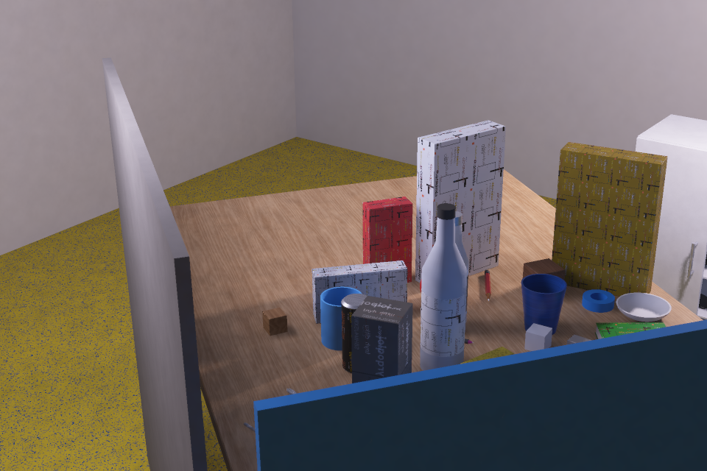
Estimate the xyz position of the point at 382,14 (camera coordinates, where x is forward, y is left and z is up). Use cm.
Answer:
(461.3, -13.4, 102.0)

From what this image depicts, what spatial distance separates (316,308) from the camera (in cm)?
188.2

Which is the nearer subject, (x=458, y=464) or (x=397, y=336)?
(x=458, y=464)

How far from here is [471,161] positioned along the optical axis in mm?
1967

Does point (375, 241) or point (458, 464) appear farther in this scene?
point (375, 241)

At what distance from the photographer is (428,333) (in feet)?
5.571

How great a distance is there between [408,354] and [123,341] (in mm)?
1946

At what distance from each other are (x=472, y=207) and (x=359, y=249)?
12.07 inches

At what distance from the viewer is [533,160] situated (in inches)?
172.51

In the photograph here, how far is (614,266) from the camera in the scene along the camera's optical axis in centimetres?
196.4

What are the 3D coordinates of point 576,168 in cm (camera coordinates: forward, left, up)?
(192.6, -42.9, 13.0)

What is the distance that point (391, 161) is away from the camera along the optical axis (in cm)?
484.2

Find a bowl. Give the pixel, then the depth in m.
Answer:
(643, 306), 1.936 m

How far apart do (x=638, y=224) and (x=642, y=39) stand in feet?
7.235

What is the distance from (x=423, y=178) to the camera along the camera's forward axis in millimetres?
1948

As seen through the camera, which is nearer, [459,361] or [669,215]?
[459,361]

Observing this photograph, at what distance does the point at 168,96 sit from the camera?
441.1 cm

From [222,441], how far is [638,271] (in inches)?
34.98
